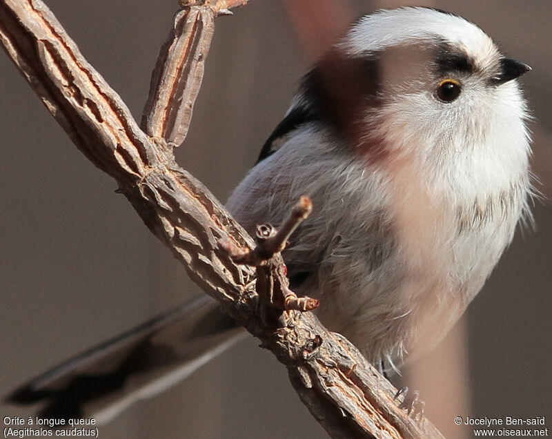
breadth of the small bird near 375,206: 5.1 centimetres.
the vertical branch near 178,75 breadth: 0.8 centimetres.
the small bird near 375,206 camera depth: 21.5 centimetres.
